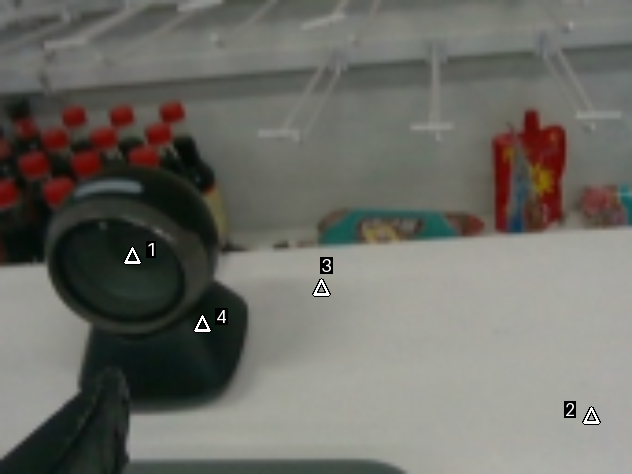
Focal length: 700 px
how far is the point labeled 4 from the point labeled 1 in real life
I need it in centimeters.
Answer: Approx. 5.7 cm.
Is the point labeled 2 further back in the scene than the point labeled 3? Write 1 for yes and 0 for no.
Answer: 0
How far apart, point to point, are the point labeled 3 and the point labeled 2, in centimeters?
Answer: Approx. 19.9 cm.
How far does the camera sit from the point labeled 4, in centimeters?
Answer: Approx. 40.7 cm.
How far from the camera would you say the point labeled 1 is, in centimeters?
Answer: Approx. 38.7 cm.
